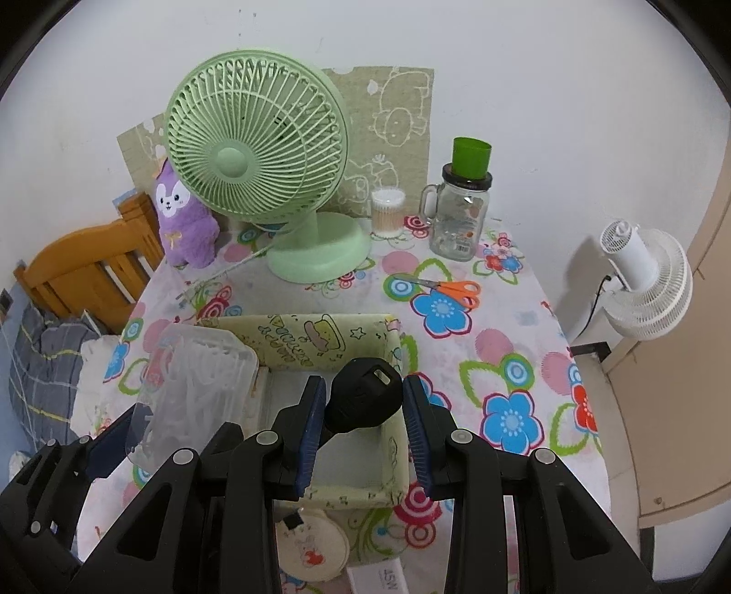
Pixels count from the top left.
depth from camera for the point at (216, 386)
(Unit: cm) Just the number.
12.5
depth from camera for the point at (369, 333)
(Unit: cm) Just the number.
25.2
depth from camera for the point at (207, 466)
(Unit: cm) Just the number.
6.7
depth from camera for the point at (459, 434)
(Unit: cm) Just the number.
7.8
depth from camera for the point at (406, 334)
(Unit: cm) Just the number.
34.4
depth from camera for the point at (322, 484)
(Unit: cm) Just the number.
22.9
